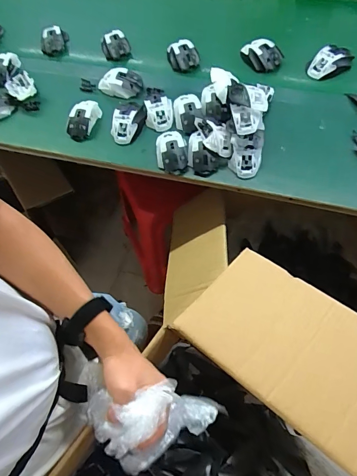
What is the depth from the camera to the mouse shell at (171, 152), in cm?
77.7
